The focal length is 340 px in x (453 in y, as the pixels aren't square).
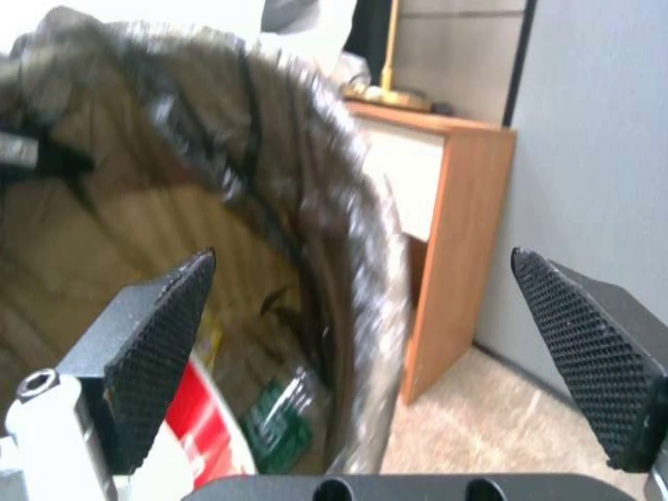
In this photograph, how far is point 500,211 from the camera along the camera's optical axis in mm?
823

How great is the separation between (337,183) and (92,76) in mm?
145

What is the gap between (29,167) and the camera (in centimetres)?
18.8

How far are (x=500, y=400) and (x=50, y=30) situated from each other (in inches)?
33.49

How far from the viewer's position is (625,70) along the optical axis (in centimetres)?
62.4

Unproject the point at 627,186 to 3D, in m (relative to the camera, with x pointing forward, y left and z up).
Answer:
(0.650, -0.564, 0.089)

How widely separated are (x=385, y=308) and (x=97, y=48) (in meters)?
0.19

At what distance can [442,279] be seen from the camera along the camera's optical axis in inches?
26.75

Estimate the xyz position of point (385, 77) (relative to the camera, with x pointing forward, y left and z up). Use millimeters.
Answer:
(792, -116, 300)

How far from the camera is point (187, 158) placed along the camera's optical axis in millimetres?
220

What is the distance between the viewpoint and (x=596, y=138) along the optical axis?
0.67 metres

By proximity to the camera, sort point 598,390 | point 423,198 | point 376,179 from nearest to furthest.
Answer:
point 598,390
point 376,179
point 423,198

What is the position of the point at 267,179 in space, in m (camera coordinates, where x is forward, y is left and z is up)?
(0.226, 0.045, 0.034)

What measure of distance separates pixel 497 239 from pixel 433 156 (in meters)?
0.38

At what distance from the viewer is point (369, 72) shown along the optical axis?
3.172 feet

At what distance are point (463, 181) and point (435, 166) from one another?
8.3 centimetres

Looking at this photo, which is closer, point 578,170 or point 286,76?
point 286,76

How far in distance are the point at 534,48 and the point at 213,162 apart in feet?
2.52

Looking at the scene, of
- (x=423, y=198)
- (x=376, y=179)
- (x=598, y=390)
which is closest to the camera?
(x=598, y=390)

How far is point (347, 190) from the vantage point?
186 millimetres

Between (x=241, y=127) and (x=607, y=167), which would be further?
(x=607, y=167)

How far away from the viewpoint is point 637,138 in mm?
629

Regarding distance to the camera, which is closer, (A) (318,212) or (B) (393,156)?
(A) (318,212)
